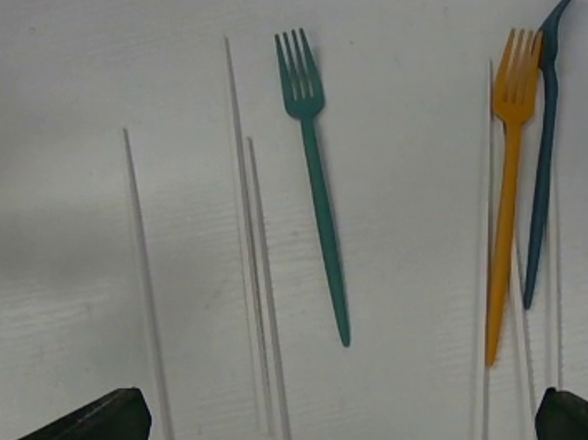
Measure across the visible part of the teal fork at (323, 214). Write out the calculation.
Real span ≈ 18.6 cm
Opposite edges: (292, 30), (345, 345)
Span in the image = √((345 − 292)² + (345 − 30)²) = 319 px
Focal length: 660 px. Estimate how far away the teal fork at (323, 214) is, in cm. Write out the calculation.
Depth = focal length × real span / span in the image = 660 × 18.6 / 319 = 38.5 cm
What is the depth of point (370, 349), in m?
0.352
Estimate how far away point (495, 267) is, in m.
0.343
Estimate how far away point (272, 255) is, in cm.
36.6
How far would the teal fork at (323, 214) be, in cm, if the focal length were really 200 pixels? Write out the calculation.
Depth = focal length × real span / span in the image = 200 × 18.6 / 319 = 11.7 cm
